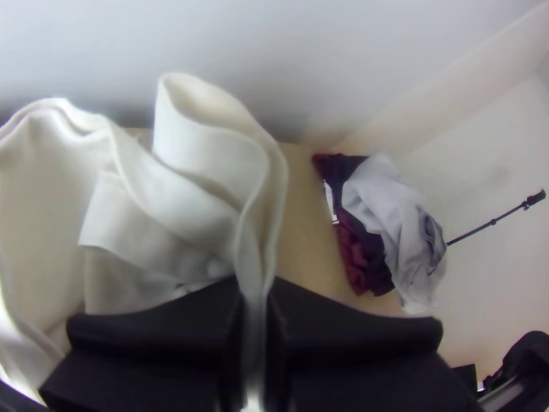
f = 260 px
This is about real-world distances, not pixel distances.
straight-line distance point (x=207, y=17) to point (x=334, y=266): 413 mm
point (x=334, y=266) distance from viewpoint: 410 mm
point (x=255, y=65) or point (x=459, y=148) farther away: Point (x=459, y=148)
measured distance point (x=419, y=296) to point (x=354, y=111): 556 mm
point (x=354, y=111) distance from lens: 731 mm
